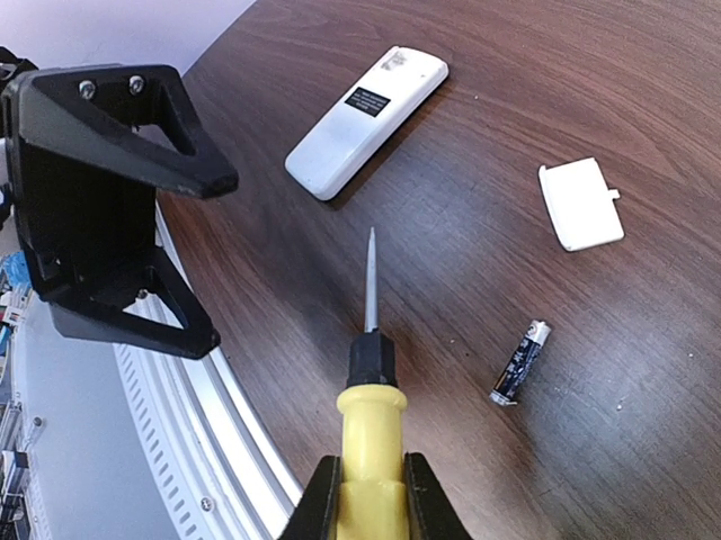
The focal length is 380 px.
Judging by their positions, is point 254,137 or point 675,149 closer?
point 675,149

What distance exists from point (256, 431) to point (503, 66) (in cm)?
29.5

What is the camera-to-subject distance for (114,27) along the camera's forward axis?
1.400 ft

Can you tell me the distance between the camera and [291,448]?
0.679ft

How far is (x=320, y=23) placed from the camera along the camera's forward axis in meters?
0.361

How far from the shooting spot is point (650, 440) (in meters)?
0.125

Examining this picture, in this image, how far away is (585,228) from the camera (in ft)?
0.555

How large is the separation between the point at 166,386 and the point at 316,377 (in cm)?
15.0

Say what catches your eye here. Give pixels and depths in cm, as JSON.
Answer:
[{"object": "white remote control", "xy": [366, 117], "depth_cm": 24.4}, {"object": "yellow-handled screwdriver", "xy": [371, 416], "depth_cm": 8.8}]

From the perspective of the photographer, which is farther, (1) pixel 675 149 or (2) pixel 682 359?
(1) pixel 675 149

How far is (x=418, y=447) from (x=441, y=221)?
123mm

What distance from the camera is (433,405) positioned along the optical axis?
0.180 meters

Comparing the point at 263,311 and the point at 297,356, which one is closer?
the point at 297,356

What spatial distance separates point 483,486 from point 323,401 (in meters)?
0.100

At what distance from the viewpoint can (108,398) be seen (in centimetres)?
31.2

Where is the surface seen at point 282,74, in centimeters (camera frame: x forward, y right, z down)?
(35.3, -8.6, -19.8)

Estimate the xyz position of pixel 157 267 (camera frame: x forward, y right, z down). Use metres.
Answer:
(0.163, -0.099, 0.000)

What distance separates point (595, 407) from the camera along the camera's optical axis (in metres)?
0.143
